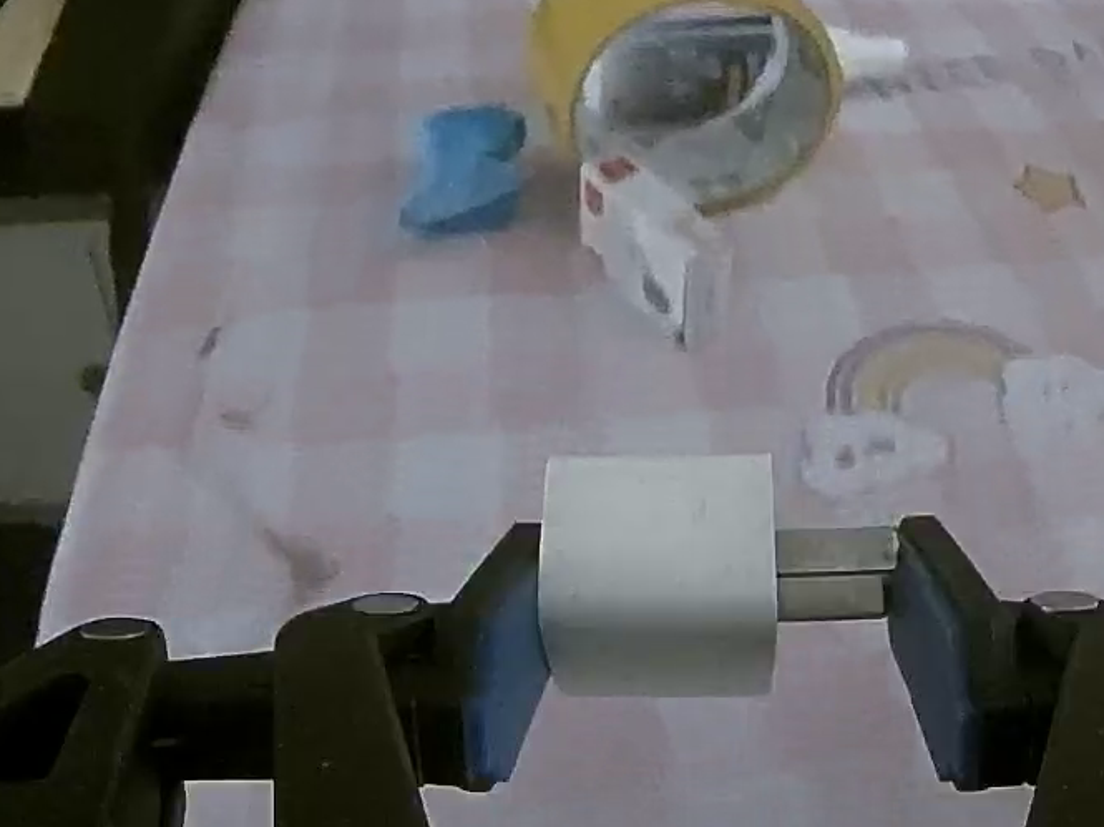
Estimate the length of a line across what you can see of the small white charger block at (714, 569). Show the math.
Physical size ≈ 2.8 cm
Edges: (714, 456), (716, 697)
Apparent size = √((716 − 714)² + (697 − 456)²) = 241 px
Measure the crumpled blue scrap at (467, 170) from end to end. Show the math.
Physical size ≈ 4.2 cm
Edges: (453, 237), (481, 105)
Apparent size = √((481 − 453)² + (237 − 105)²) = 135 px
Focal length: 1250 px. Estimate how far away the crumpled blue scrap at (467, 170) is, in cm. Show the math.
Distance = focal length × physical size / apparent size = 1250 × 4.2 / 135 = 38.9 cm
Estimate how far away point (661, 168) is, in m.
0.395
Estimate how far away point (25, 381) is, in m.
0.911
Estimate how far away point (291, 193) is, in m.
0.378
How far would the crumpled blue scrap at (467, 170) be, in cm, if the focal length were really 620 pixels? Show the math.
Distance = focal length × physical size / apparent size = 620 × 4.2 / 135 = 19.3 cm
